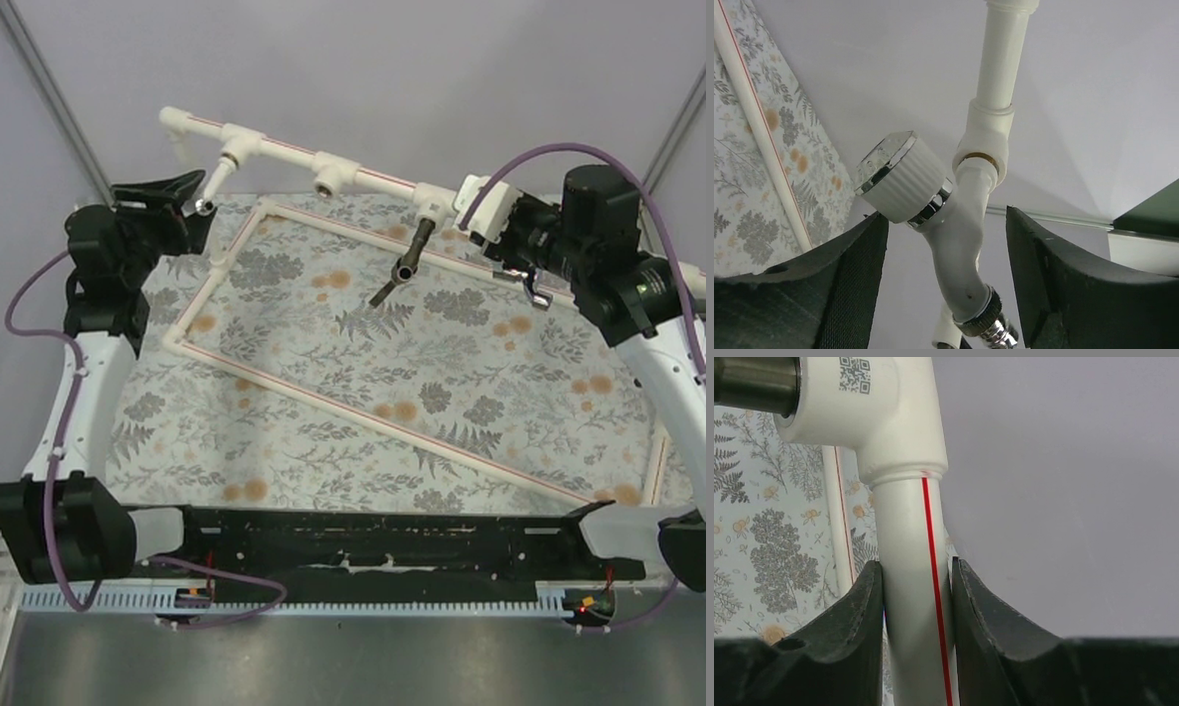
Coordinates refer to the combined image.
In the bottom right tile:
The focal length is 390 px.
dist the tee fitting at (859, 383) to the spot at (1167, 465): 462 millimetres
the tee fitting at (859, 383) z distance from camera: 119 millimetres
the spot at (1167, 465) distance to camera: 475 millimetres
